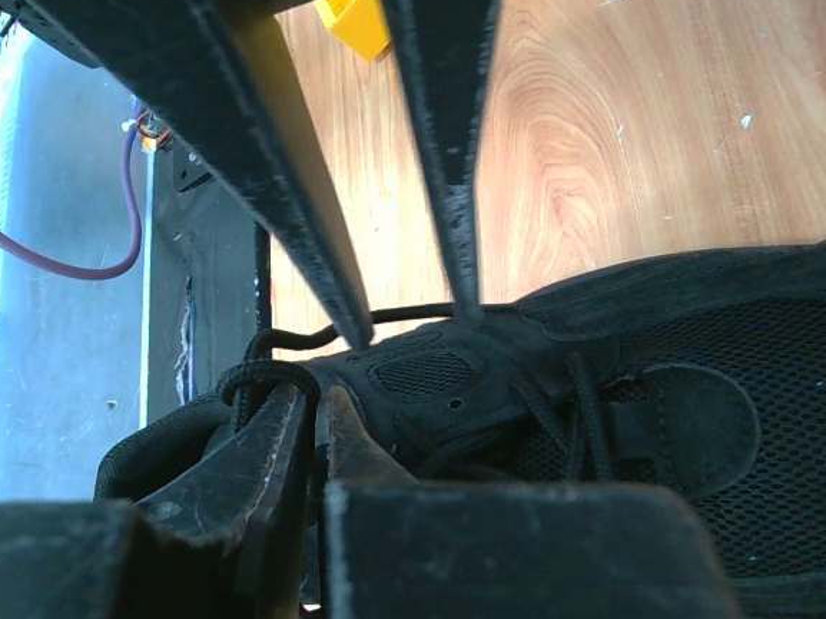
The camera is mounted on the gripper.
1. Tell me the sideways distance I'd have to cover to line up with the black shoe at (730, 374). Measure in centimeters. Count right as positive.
9
